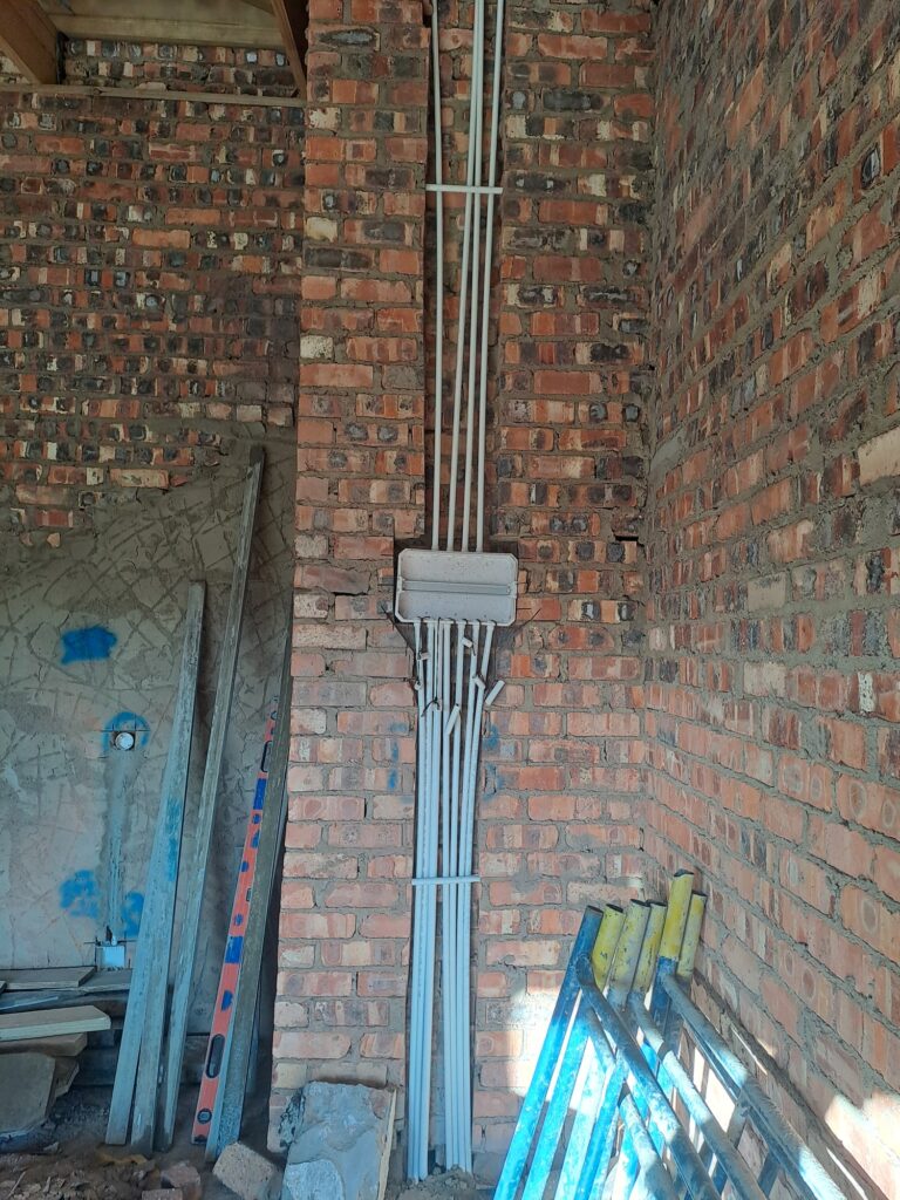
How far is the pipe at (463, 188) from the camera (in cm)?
271.9
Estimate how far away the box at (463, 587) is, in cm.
268.2
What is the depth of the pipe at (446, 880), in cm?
261.9
